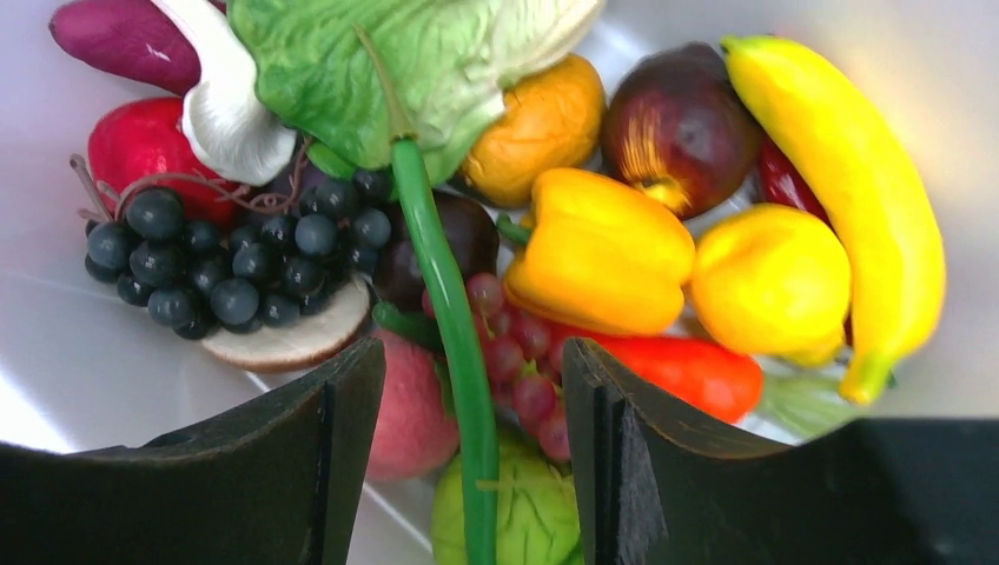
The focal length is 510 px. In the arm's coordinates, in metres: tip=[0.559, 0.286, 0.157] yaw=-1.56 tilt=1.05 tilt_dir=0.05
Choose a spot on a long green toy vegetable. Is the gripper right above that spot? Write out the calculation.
Long green toy vegetable: at (438, 265)
Where the gripper would land: (484, 352)
Gap right in the image ≈ -0.016 m
Gap up in the image ≈ 0.032 m
Image right, in the arm's axes = (cos(yaw), sin(yaw)) = (cos(-1.56), sin(-1.56)) = (0.011, -1.000)
Image up, in the arm's axes = (-sin(yaw), cos(yaw)) = (1.000, 0.011)
Move = gap right × image right + gap up × image up = -0.016 × (0.011, -1.000) + 0.032 × (1.000, 0.011) = (0.032, 0.016) m
New position = tip + move = (0.559, 0.286) + (0.032, 0.016) = (0.591, 0.302) m
Distance to move = √(0.032² + 0.016²) = 0.036 m
Lined up (within 0.02 m)? 0.036 ≥ 0.02, so no
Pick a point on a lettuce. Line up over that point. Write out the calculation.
Lettuce: at (460, 46)
Where the gripper would land: (484, 352)
Gap right in the image ≈ -0.009 m
Gap up in the image ≈ 0.124 m
Image right, in the arm's axes = (cos(yaw), sin(yaw)) = (cos(-1.56), sin(-1.56)) = (0.011, -1.000)
Image up, in the arm's axes = (-sin(yaw), cos(yaw)) = (1.000, 0.011)
Move = gap right × image right + gap up × image up = -0.009 × (0.011, -1.000) + 0.124 × (1.000, 0.011) = (0.124, 0.010) m
New position = tip + move = (0.559, 0.286) + (0.124, 0.010) = (0.683, 0.296) m
Distance to move = √(0.124² + 0.010²) = 0.124 m
Lined up to begin with (within 0.02 m)? 0.124 ≥ 0.02, so no
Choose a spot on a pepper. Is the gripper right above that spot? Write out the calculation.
Pepper: at (597, 273)
Where the gripper would land: (484, 352)
Gap right in the image ≈ 0.046 m
Gap up in the image ≈ 0.034 m
Image right, in the arm's axes = (cos(yaw), sin(yaw)) = (cos(-1.56), sin(-1.56)) = (0.011, -1.000)
Image up, in the arm's axes = (-sin(yaw), cos(yaw)) = (1.000, 0.011)
Move = gap right × image right + gap up × image up = 0.046 × (0.011, -1.000) + 0.034 × (1.000, 0.011) = (0.035, -0.046) m
New position = tip + move = (0.559, 0.286) + (0.035, -0.046) = (0.594, 0.240) m
Distance to move = √(0.035² + (-0.046)²) = 0.058 m
Lined up (within 0.02 m)? 0.058 ≥ 0.02, so no
